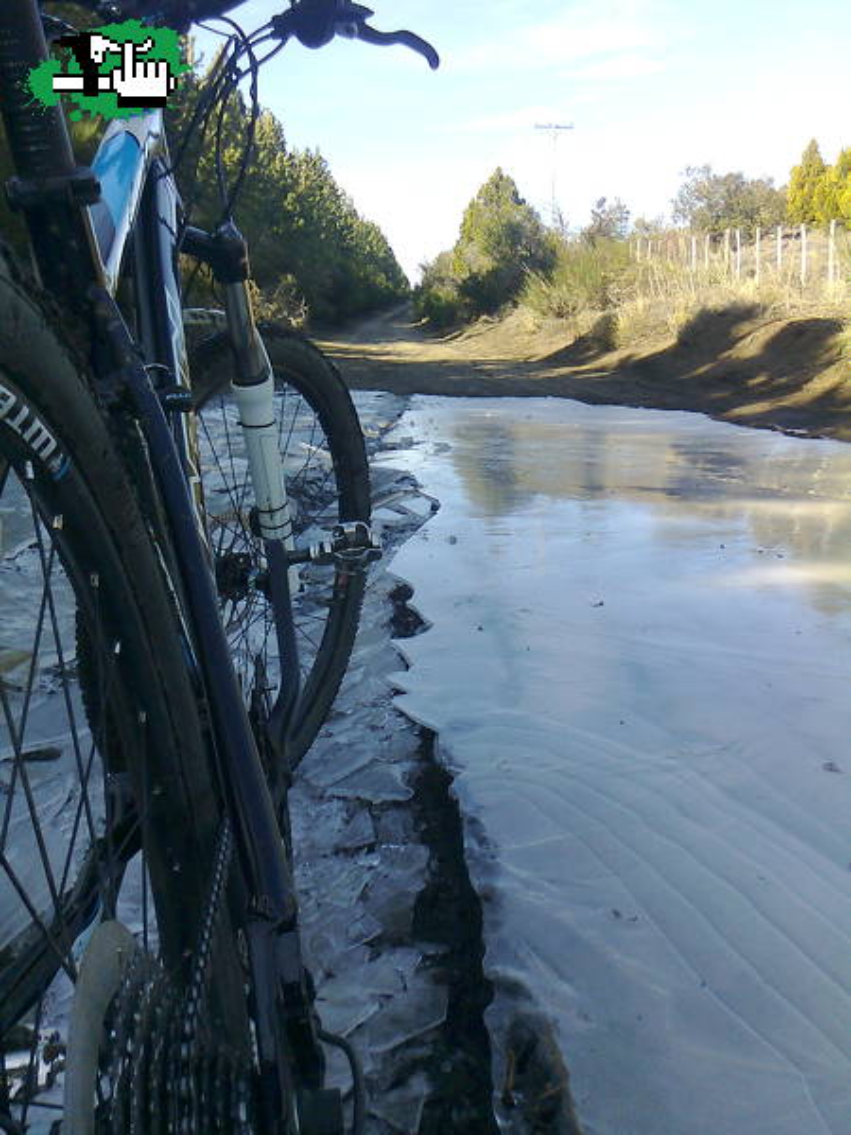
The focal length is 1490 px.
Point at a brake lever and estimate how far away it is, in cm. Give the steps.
Pixel: (394, 38)
Edge pixels: (341, 29), (439, 57)
Size in the image = √((439 − 341)² + (57 − 29)²) = 102 px
True size ≈ 9.9 cm
Distance from the camera = focal length × true size / size in the image = 1490 × 9.9 / 102 = 144.6 cm
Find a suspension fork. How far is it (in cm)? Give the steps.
Pixel: (258, 447)
Edge pixels: (224, 224), (280, 746)
Size in the image = √((280 − 224)² + (746 − 224)²) = 525 px
True size ≈ 53.0 cm
Distance from the camera = focal length × true size / size in the image = 1490 × 53.0 / 525 = 150.4 cm
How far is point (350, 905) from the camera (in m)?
1.48
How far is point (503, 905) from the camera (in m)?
1.47
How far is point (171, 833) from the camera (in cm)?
110.8
